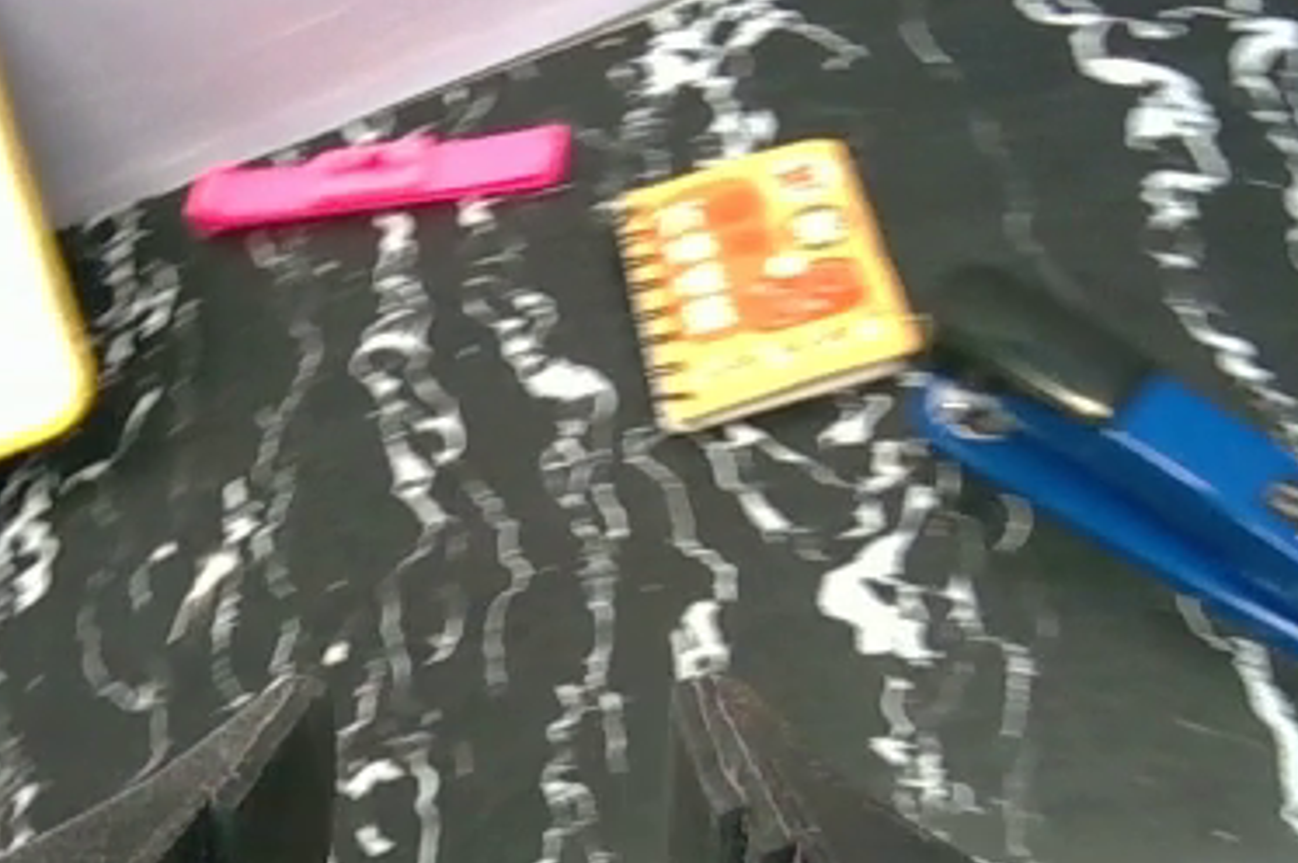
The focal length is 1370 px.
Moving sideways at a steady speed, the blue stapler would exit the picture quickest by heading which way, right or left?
Right
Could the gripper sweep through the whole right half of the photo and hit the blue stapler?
Yes
